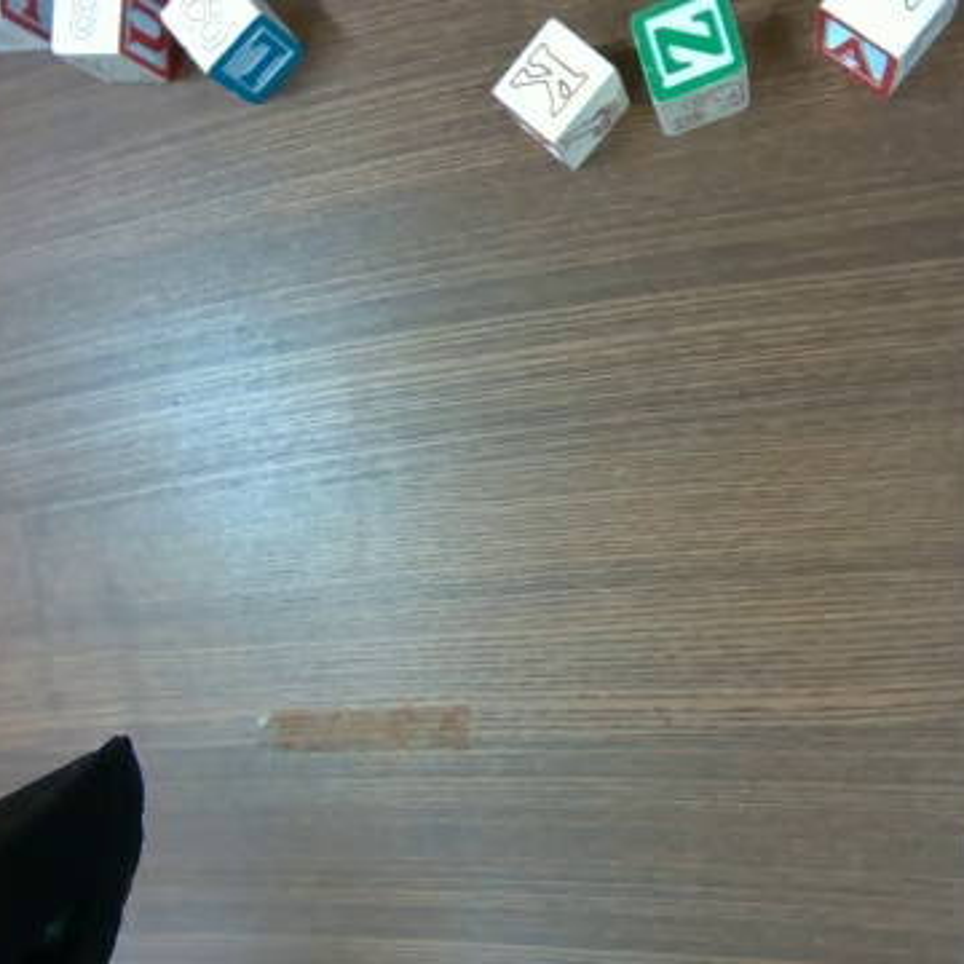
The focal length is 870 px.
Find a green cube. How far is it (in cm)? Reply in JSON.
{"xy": [684, 57], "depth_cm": 26.4}
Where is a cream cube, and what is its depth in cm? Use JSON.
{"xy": [558, 92], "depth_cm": 27.4}
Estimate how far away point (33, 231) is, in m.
0.359
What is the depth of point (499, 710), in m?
0.318
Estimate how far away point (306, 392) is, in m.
0.332
